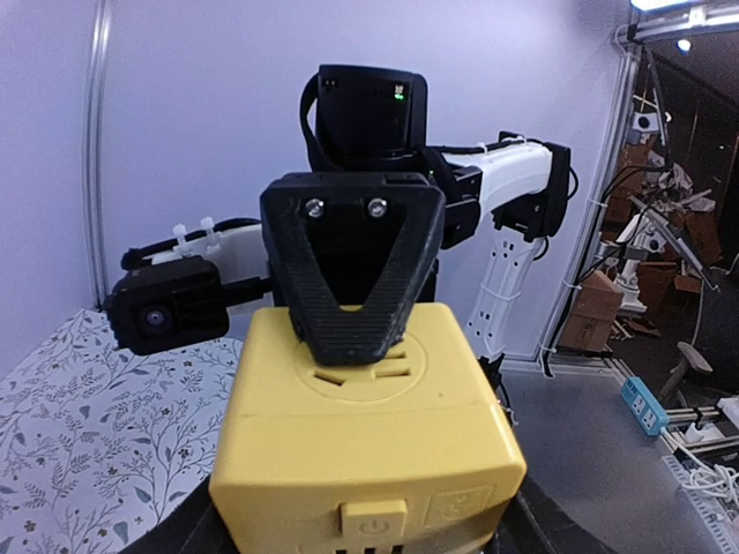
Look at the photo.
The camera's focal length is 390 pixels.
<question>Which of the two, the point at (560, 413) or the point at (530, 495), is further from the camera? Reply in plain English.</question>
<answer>The point at (560, 413) lies farther out.</answer>
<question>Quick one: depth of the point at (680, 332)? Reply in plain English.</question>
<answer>Roughly 296.0 cm.</answer>
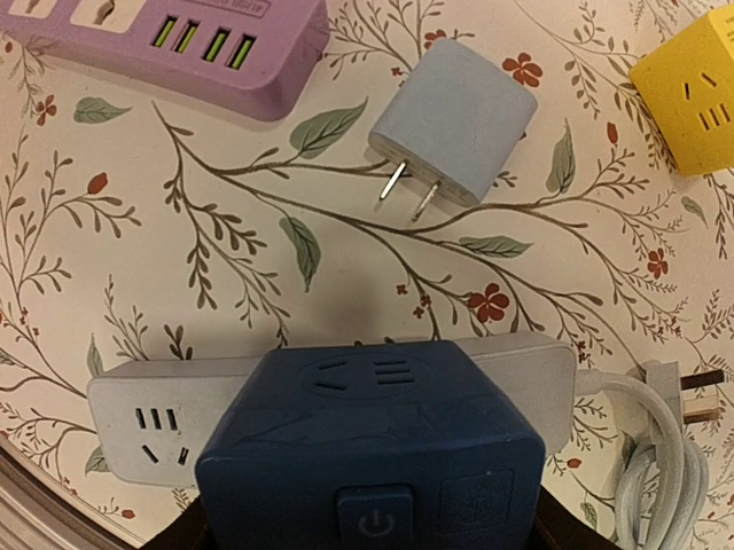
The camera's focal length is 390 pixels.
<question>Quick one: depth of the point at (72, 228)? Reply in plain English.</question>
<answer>Roughly 13.2 cm.</answer>
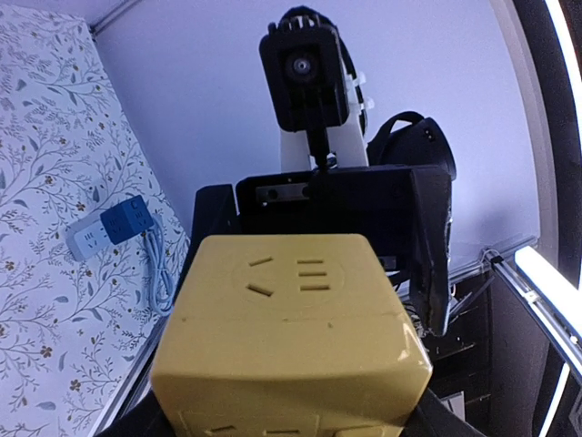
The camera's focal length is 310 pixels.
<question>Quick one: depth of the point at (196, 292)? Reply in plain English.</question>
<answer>Roughly 7.3 cm.</answer>
